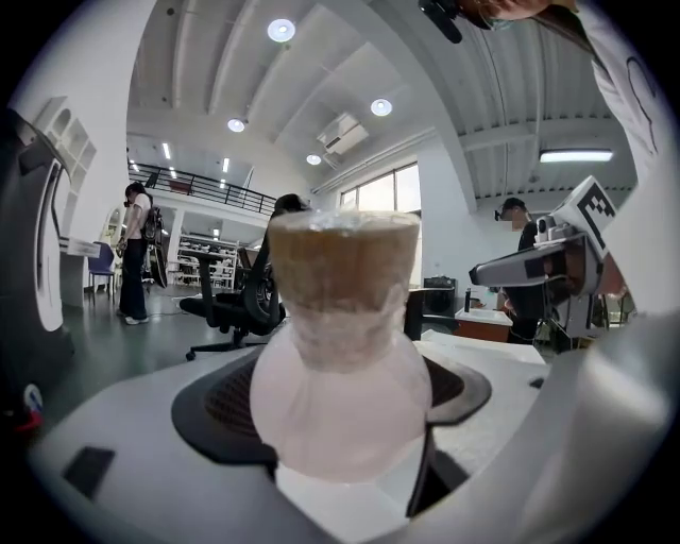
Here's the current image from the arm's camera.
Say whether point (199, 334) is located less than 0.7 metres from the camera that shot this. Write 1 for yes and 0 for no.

0

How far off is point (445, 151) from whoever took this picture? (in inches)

Close to 130.3 inches.

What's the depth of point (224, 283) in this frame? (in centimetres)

About 491.6 centimetres.

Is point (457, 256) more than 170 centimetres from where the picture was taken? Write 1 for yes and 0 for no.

1

